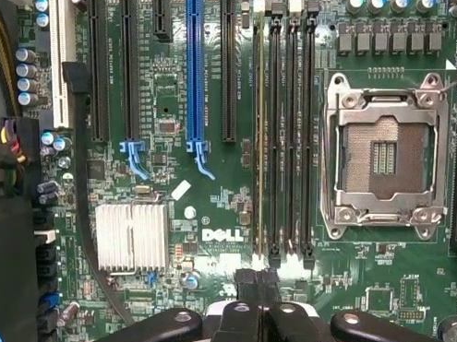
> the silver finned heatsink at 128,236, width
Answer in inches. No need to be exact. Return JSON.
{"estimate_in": 2}
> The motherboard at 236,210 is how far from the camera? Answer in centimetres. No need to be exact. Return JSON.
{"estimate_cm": 24}
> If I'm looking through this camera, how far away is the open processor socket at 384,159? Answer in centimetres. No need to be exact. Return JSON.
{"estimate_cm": 23}
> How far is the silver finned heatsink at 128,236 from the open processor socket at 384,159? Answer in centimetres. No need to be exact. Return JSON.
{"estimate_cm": 17}
